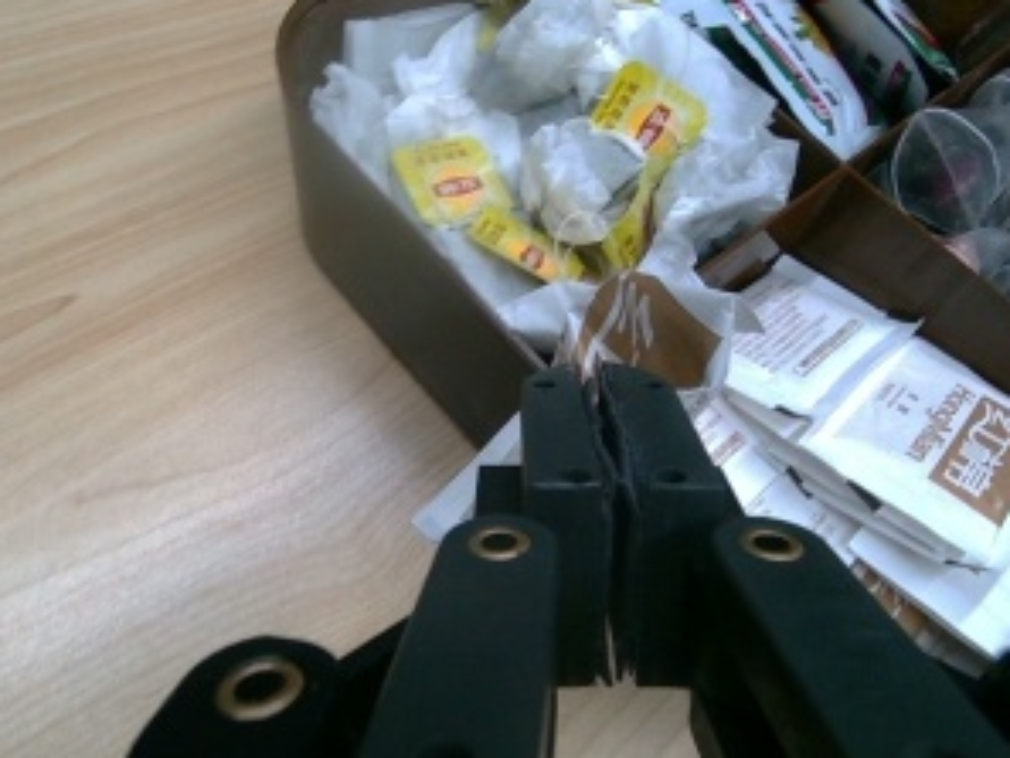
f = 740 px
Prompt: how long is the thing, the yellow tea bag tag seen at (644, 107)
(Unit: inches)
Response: Estimated 1.2 inches.

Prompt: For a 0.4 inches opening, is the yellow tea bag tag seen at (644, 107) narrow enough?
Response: No

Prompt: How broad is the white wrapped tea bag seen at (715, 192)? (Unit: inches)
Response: Probably around 1.1 inches.

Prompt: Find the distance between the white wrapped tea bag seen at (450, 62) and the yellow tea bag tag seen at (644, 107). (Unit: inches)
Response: Close to 2.4 inches.

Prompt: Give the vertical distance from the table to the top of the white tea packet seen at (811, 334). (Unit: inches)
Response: Its top is 1.4 inches up.

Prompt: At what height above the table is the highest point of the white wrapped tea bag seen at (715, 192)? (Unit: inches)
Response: Its top is 2.3 inches up.

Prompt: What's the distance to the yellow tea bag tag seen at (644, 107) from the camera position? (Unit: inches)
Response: Approximately 8.8 inches.

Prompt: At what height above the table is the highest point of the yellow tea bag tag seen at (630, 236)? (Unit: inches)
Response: It reaches 2.0 inches.

